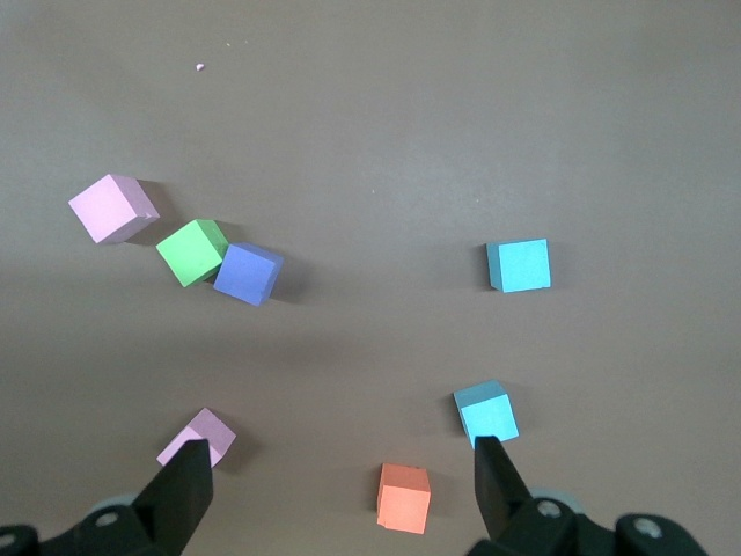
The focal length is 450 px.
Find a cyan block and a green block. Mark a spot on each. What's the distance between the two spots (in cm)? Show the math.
Cyan block: pixel (518, 263), depth ≈ 53.7 cm
Green block: pixel (193, 251), depth ≈ 54.1 cm
Gap across the image ≈ 39.1 cm
Depth gap = 54.1 - 53.7 = 0.4 cm
Straight-line distance = √(gap across the image² + depth gap²) = √(39.1² + 0.4²) = 39.1 cm
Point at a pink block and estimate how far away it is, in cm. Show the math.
Location: (114, 209)
Opposite edges: (86, 227), (143, 190)
Size in the image = √((143 - 86)² + (227 - 190)²) = 68 px
Physical size ≈ 8.2 cm
Depth = focal length × physical size / size in the image = 450 × 8.2 / 68 = 54.3 cm
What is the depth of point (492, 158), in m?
0.580
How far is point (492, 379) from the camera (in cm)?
61.3
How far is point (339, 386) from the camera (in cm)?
61.5
